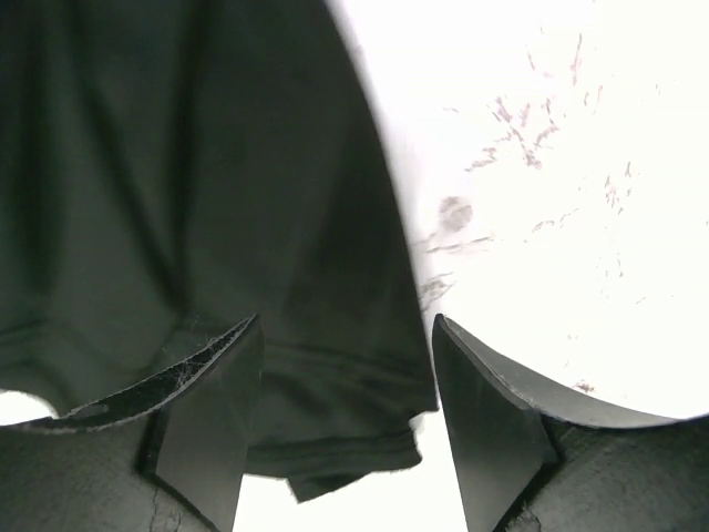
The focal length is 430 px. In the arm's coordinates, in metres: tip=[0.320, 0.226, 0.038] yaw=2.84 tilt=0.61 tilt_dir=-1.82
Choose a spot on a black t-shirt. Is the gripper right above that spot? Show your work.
Black t-shirt: at (166, 165)
Going straight down, the gripper lands at: (349, 304)
Gap right in the picture ≈ -0.067 m
Gap up in the picture ≈ 0.054 m
Picture right, in the arm's axes = (cos(yaw), sin(yaw)) = (cos(2.84), sin(2.84)) = (-0.955, 0.297)
Picture up, in the arm's axes = (-sin(yaw), cos(yaw)) = (-0.297, -0.955)
Move = gap right · picture right + gap up · picture up = -0.067 · (-0.955, 0.297) + 0.054 · (-0.297, -0.955) = (0.048, -0.071) m
Goal = tip + move = (0.320, 0.226) + (0.048, -0.071) = (0.368, 0.155) m
Distance to move = √(0.048² + (-0.071)²) = 0.086 m
Lined up (within 0.02 m)? 0.086 ≥ 0.02, so no
